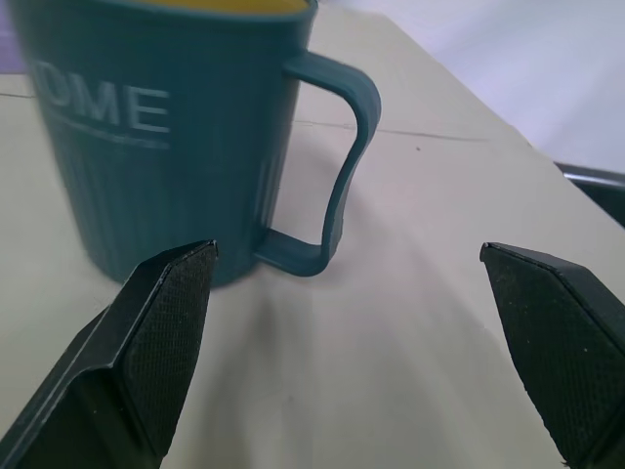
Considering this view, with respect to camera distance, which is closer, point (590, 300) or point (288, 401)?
point (590, 300)

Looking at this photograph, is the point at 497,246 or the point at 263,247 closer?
the point at 497,246

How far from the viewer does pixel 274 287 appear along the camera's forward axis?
0.153 m

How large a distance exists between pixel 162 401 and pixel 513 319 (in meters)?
0.074

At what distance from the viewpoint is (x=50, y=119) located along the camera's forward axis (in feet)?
0.335

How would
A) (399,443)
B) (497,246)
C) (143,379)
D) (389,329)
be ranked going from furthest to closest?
(389,329)
(399,443)
(497,246)
(143,379)

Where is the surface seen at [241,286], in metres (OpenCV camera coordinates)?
(-0.026, 0.020, 0.149)

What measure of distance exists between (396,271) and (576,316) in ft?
0.362

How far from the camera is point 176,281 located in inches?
2.91

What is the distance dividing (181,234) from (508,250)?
95mm

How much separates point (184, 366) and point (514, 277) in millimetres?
73

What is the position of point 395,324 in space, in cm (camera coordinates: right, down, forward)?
(3.5, 3.6, 15.2)

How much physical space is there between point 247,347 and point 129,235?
54 millimetres

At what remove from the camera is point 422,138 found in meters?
0.293

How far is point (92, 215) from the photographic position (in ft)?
0.408

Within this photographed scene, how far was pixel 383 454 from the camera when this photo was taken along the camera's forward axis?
11.3 cm

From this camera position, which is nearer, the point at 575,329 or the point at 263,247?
the point at 575,329

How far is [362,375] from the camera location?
133mm

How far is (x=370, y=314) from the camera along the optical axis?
15.4 centimetres

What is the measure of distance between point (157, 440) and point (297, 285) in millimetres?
94

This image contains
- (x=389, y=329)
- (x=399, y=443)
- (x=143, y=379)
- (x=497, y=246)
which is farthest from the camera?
(x=389, y=329)

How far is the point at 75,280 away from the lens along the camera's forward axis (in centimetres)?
13.4

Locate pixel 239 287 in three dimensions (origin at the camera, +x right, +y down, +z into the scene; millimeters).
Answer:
(-26, 21, 149)
